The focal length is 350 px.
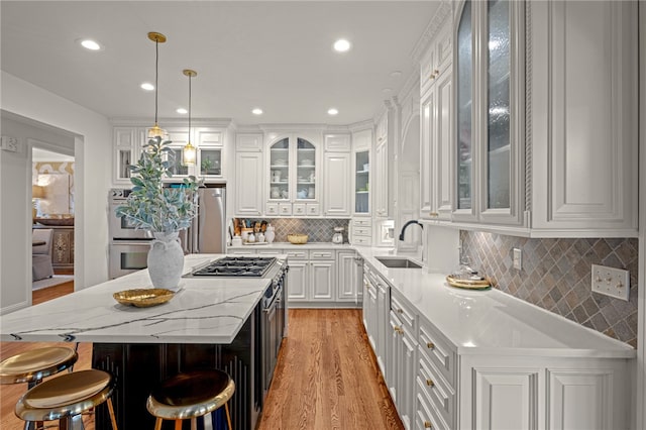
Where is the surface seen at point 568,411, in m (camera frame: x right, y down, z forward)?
(0.85, 0.68, 1.20)

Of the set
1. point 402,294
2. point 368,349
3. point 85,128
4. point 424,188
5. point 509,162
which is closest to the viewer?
point 509,162

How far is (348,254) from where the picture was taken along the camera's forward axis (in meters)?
4.97

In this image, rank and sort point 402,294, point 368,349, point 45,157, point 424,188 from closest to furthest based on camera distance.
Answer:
1. point 402,294
2. point 424,188
3. point 368,349
4. point 45,157

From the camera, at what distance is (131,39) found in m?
2.73

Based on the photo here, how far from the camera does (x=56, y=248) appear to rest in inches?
316

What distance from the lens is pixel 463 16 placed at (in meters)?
1.88

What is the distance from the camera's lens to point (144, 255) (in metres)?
4.88

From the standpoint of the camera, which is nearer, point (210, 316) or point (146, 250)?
point (210, 316)

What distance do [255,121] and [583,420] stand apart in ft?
15.7

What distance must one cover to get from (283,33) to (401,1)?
35.4 inches

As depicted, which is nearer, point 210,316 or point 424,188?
point 210,316

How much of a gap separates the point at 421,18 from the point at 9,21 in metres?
2.96

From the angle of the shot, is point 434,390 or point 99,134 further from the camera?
point 99,134

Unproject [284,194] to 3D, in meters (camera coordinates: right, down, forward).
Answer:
(-0.60, -0.32, 5.35)

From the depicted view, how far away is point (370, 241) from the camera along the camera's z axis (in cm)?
504

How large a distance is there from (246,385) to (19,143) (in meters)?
5.00

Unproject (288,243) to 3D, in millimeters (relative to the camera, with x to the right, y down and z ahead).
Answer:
(-549, 454, 5473)

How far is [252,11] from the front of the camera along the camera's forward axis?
7.75 feet

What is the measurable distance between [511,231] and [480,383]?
0.57m

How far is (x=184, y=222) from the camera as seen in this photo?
1.98 meters

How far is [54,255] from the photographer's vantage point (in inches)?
316

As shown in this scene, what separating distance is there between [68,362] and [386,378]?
1998 millimetres
